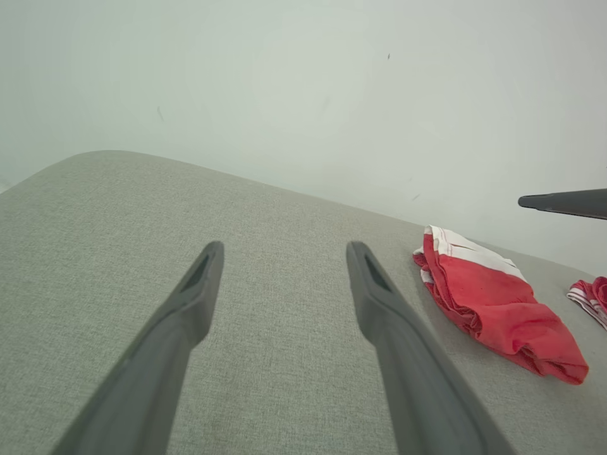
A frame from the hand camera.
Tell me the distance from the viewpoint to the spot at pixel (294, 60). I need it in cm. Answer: 54.0
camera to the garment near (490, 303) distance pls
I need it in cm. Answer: 31.9
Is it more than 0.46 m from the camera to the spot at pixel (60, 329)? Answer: No
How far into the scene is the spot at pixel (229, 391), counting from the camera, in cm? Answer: 21.0
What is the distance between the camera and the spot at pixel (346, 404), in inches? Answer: 9.0
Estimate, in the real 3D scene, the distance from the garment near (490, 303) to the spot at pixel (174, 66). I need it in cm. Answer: 60.4
